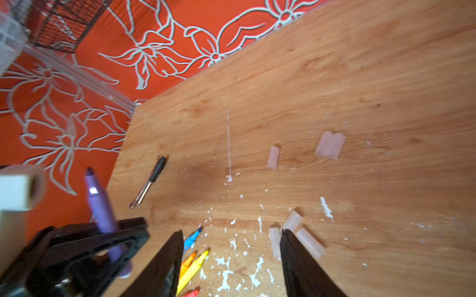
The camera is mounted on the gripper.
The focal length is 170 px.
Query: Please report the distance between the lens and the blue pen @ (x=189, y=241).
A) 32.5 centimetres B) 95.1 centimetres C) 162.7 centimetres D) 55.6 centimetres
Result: A)
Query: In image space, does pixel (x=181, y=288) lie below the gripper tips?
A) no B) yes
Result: B)
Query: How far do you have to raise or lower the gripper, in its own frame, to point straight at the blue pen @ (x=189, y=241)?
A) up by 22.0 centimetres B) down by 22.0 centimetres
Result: B)
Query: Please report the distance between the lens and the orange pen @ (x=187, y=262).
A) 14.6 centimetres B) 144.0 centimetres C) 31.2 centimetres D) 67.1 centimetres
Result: C)
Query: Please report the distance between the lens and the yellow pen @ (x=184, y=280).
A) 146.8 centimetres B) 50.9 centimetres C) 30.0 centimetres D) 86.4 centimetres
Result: C)
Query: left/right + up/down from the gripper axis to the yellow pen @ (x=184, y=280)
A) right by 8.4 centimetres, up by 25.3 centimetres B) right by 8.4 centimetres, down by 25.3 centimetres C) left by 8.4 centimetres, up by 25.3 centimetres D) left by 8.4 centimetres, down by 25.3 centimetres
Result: D)
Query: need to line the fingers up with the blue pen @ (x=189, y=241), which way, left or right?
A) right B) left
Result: B)
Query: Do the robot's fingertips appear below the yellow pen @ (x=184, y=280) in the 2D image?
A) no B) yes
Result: A)
